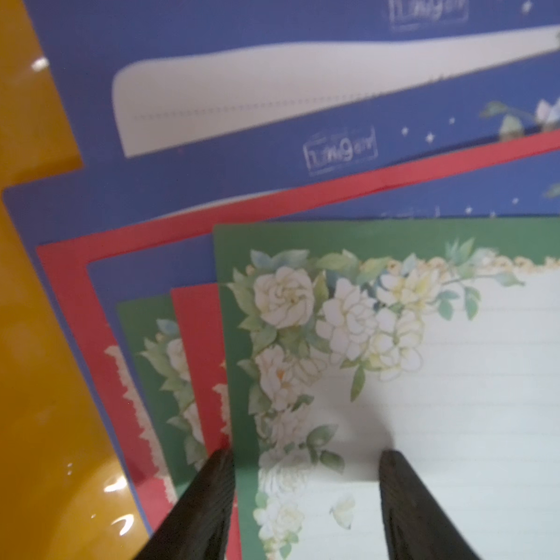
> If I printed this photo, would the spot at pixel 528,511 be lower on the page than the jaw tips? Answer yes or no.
yes
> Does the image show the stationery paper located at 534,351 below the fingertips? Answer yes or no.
no
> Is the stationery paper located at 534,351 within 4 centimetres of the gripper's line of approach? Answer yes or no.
no
